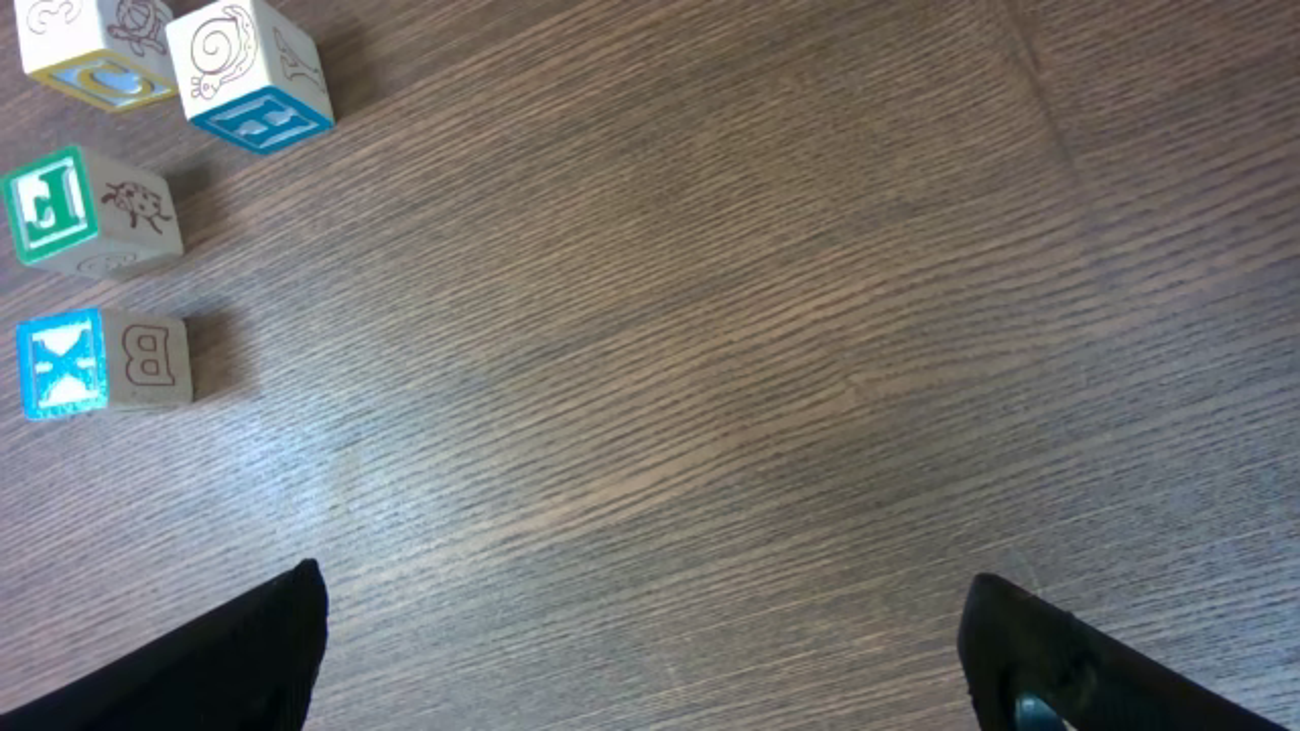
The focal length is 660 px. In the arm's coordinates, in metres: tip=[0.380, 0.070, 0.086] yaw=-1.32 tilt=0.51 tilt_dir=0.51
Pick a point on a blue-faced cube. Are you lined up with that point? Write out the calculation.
Blue-faced cube: pixel (250, 78)
Where the gripper would land: (693, 503)
Gap right in the picture ≈ -0.126 m
Gap up in the picture ≈ 0.122 m
Picture right, in the arm's axes = (cos(yaw), sin(yaw)) = (cos(-1.32), sin(-1.32)) = (0.248, -0.969)
Picture up, in the arm's axes = (-sin(yaw), cos(yaw)) = (0.969, 0.248)
Move = gap right · picture right + gap up · picture up = -0.126 · (0.248, -0.969) + 0.122 · (0.969, 0.248) = (0.087, 0.152) m
Goal = tip + move = (0.380, 0.070) + (0.087, 0.152) = (0.467, 0.222) m
Distance to move = √(0.087² + 0.152²) = 0.175 m
Lined up (within 0.02 m)? 0.175 ≥ 0.02, so no
